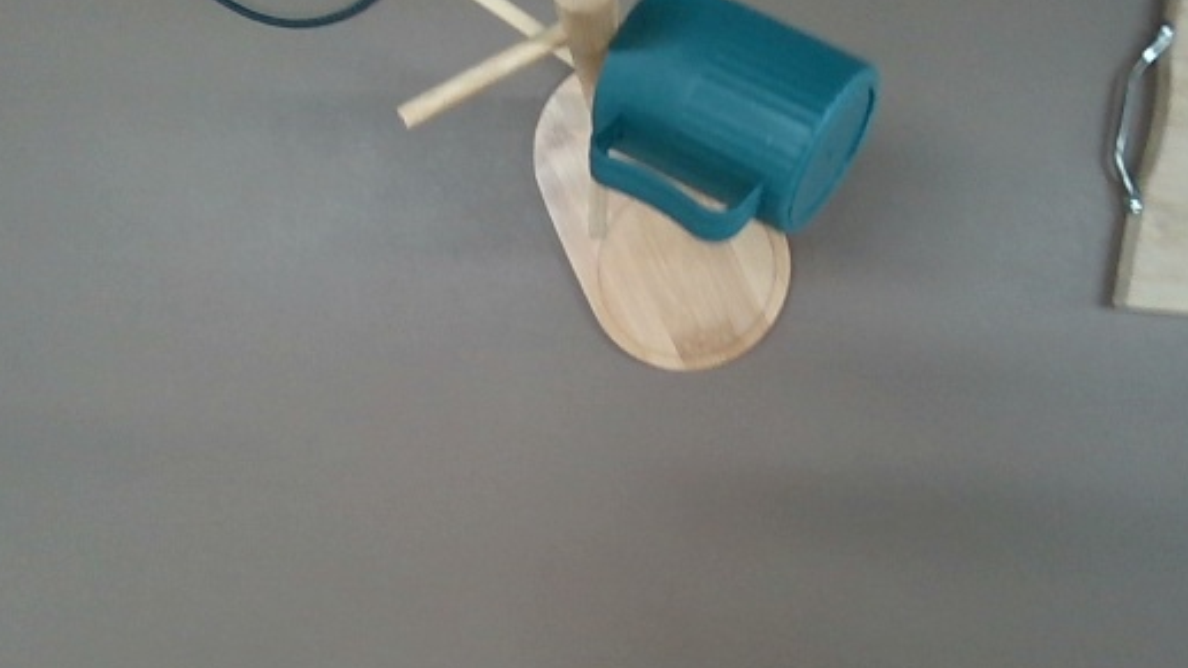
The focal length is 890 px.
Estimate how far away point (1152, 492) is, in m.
0.60
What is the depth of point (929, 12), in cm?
57.4
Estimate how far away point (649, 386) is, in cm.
62.5
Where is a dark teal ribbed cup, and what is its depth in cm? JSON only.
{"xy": [722, 102], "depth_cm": 35.2}
